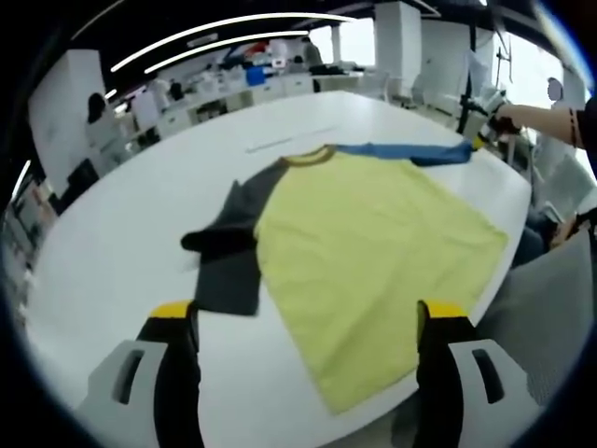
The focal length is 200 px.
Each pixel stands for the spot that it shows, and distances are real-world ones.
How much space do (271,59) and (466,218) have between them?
20.272 ft

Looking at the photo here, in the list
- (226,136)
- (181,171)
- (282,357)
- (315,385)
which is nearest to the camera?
(315,385)

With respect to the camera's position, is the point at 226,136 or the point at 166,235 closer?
the point at 166,235

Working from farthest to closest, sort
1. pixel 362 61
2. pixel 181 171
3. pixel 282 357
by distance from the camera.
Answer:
pixel 362 61, pixel 181 171, pixel 282 357

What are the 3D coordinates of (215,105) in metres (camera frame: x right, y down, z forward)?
(-2.142, -2.684, 3.774)

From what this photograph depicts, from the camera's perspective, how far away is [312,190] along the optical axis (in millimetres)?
335

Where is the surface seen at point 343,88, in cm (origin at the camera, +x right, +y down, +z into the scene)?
(61.1, -211.2, 264.6)

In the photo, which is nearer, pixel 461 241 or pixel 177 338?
pixel 177 338

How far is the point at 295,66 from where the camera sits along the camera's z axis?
11.042ft

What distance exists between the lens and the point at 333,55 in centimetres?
411.5

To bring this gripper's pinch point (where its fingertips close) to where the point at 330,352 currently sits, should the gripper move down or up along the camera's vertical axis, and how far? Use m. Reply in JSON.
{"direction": "down", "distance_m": 0.079}

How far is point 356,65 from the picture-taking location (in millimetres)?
3221

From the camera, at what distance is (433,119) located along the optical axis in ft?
8.918

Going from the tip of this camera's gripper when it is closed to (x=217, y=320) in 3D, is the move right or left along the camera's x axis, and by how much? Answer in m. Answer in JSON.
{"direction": "left", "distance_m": 0.098}

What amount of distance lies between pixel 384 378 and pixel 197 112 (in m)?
5.085

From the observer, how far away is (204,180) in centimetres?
40.9

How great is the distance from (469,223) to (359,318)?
0.250 m

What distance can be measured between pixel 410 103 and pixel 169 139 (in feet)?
11.575

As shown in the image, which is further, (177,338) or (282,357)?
(282,357)

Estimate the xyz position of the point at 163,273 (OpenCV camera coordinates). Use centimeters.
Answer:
(-21.7, 8.1, 23.8)

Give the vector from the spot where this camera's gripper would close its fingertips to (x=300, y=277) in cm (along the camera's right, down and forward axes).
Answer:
(-0.3, 1.7, 10.1)

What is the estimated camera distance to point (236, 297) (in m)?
0.211

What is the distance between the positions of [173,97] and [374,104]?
18.457ft

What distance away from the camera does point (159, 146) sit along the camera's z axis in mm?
724

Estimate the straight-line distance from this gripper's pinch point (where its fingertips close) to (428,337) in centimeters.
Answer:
8.3

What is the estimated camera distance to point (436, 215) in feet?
0.894

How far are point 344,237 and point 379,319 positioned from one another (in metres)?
0.118
